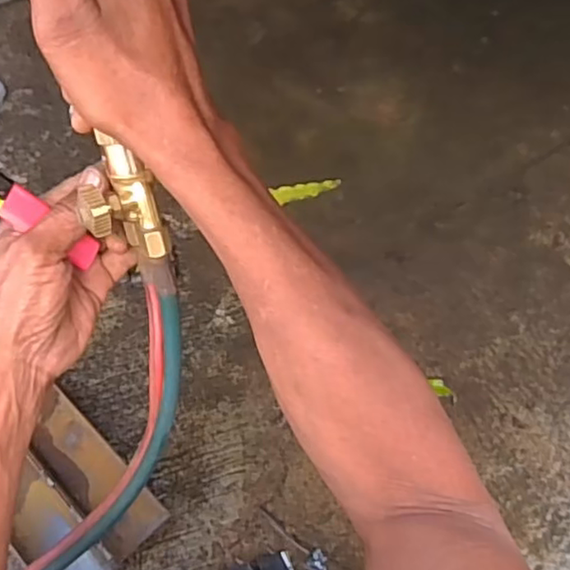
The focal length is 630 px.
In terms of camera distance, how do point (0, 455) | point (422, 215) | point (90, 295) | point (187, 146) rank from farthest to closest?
1. point (422, 215)
2. point (90, 295)
3. point (0, 455)
4. point (187, 146)

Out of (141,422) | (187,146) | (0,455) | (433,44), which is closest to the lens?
(187,146)

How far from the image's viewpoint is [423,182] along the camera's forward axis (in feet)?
3.429

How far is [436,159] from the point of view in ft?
3.515

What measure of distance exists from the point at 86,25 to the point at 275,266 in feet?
0.453

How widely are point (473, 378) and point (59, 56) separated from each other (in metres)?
0.698

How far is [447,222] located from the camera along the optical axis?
1000 millimetres

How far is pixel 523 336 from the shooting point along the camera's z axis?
88.7 centimetres

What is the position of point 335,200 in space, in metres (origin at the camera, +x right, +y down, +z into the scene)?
(0.079, -0.133, 1.026)

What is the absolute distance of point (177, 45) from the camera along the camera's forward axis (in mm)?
312

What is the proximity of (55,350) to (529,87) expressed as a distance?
107.4 cm

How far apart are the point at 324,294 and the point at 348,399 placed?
0.185 ft

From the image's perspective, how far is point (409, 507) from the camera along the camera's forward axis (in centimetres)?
33.2

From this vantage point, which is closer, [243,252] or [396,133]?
[243,252]

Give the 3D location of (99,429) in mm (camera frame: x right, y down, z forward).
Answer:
(-239, 187, 789)

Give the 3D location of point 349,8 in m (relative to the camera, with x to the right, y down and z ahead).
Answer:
(0.123, -0.534, 1.283)

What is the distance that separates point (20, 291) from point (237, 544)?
0.478 metres

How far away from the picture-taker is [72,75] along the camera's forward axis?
293 millimetres

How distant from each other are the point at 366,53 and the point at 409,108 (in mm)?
160

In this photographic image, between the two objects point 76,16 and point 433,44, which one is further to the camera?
point 433,44

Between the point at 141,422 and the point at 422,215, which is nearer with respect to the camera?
the point at 141,422

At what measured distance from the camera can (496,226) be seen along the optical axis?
99.6 centimetres

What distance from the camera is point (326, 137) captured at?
1090mm
